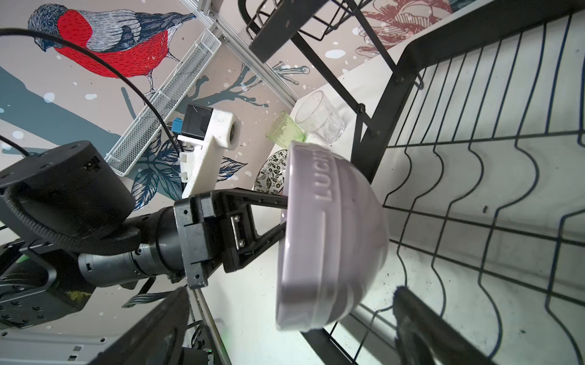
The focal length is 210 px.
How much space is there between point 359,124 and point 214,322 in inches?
20.09

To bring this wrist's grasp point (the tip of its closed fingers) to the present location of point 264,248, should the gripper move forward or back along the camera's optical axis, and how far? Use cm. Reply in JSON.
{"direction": "forward", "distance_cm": 9.0}

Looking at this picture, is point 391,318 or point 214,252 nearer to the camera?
point 214,252

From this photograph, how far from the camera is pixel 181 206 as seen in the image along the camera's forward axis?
157 mm

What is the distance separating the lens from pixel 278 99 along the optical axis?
33.45 inches

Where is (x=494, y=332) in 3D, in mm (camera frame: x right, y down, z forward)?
(160, 113, 161)

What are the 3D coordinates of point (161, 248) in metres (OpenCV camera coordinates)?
(-0.112, 0.056, 0.177)

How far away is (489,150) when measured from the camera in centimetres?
21.1

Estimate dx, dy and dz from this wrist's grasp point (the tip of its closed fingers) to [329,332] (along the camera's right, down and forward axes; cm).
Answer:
(4.9, 13.2, 16.5)

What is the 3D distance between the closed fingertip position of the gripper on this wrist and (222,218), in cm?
10.1

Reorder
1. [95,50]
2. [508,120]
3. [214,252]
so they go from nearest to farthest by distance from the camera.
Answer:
[214,252]
[508,120]
[95,50]

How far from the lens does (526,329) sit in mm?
151

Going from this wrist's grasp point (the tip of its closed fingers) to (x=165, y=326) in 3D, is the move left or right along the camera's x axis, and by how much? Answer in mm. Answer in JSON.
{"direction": "left", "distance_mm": 46}

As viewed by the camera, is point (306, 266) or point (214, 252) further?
point (214, 252)

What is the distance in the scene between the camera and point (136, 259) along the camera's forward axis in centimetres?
17.8

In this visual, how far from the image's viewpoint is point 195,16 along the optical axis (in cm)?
67.2

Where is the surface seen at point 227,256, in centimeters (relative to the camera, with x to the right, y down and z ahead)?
(-5.5, 6.2, 17.5)

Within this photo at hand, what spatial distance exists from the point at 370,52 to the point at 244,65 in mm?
450

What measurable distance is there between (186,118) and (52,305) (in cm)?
18.5

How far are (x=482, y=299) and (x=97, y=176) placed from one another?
1.068ft

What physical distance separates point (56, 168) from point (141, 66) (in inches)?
24.44

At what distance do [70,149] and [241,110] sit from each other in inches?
25.49

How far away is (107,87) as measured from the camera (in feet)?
1.830

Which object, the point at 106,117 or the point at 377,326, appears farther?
the point at 106,117

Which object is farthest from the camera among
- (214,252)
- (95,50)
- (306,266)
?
(95,50)

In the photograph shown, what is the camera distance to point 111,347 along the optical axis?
6.2 centimetres

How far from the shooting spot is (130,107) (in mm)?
586
